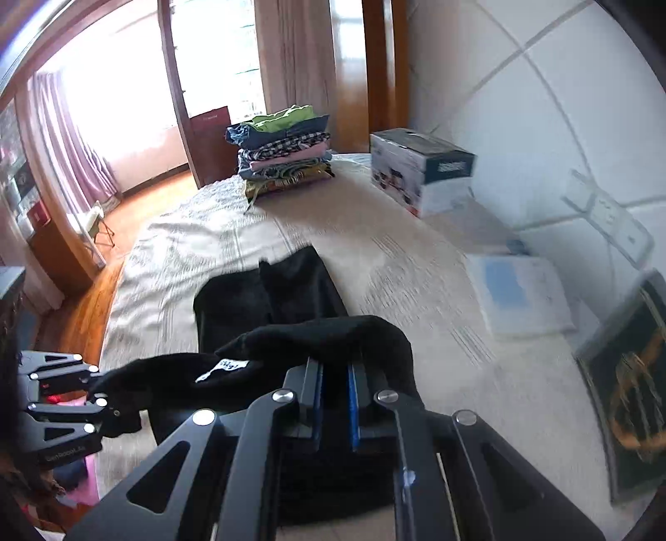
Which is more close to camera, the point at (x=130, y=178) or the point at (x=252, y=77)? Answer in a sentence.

When the point at (x=130, y=178) and the point at (x=252, y=77) are compared by distance to the camera, the closer is the point at (x=252, y=77).

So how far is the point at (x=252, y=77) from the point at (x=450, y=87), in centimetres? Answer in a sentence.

The point at (x=252, y=77) and the point at (x=450, y=87) are 215.1 cm apart.

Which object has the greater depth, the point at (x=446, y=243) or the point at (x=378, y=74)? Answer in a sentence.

In terms of distance to the camera, between the point at (x=446, y=243) and the point at (x=378, y=74) the larger belongs to the point at (x=378, y=74).

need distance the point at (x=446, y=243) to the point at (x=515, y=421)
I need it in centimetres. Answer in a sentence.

The estimated distance from the point at (x=515, y=421) to the point at (x=446, y=243) is 33.1 cm.

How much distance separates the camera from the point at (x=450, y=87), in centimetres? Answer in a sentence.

The point at (x=450, y=87) lies at roughly 61.9 cm from the camera.

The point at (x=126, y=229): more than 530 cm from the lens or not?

Nope

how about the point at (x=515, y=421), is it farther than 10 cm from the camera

Yep

